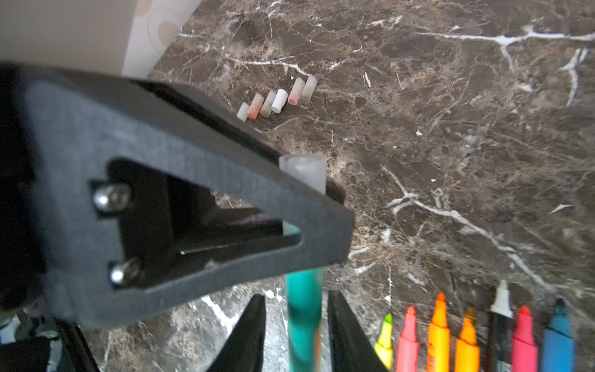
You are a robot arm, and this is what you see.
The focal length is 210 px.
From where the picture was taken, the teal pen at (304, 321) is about 0.08 meters away.
